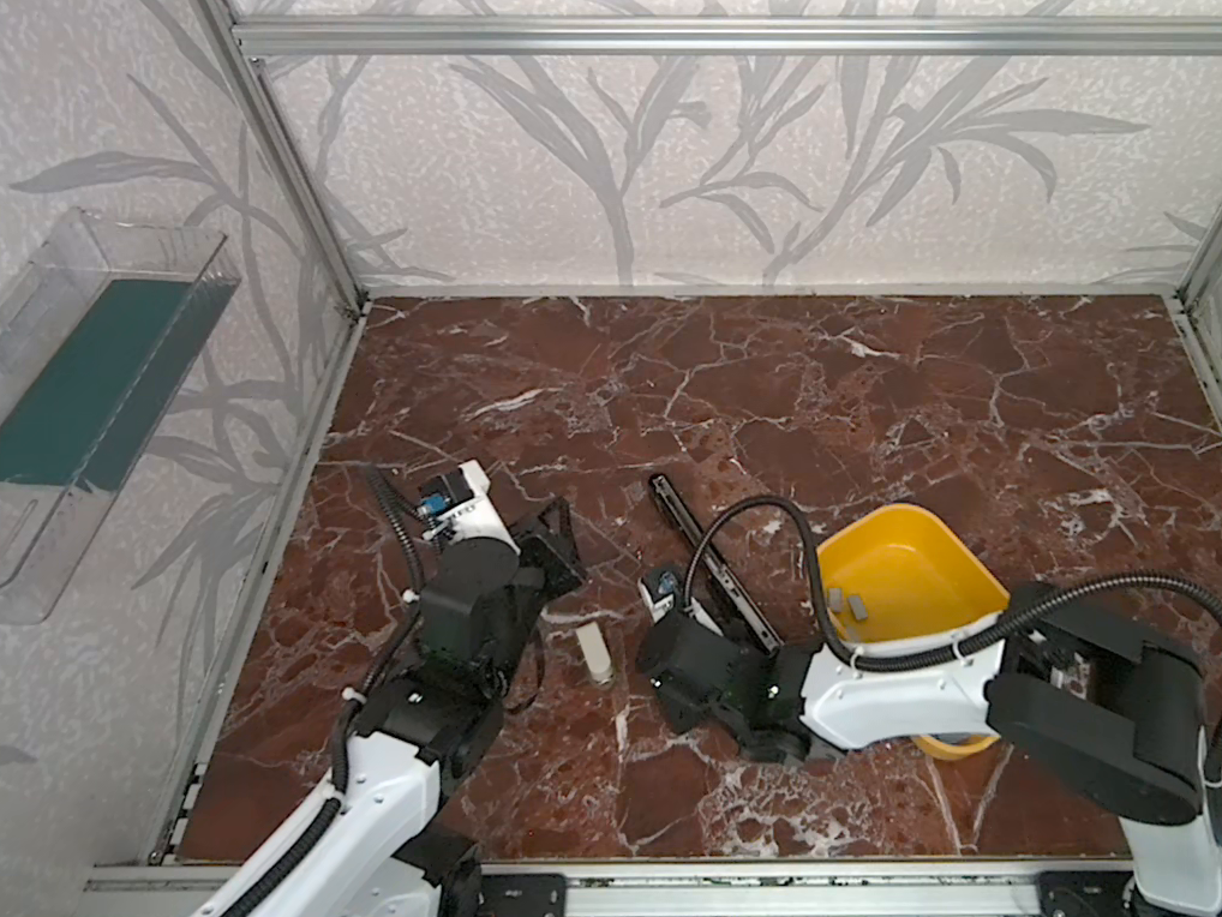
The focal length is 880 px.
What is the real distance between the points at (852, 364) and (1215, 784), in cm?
68.8
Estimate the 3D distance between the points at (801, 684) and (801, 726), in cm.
2.9
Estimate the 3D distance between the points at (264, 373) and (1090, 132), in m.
1.052
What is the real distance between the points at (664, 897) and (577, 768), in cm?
13.6
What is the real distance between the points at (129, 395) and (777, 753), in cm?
54.6
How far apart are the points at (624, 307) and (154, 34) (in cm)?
60.2
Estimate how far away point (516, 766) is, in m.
0.839
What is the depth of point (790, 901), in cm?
77.5
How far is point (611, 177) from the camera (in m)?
1.136
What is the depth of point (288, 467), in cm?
111.1
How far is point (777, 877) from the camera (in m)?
0.791
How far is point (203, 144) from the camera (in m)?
0.946
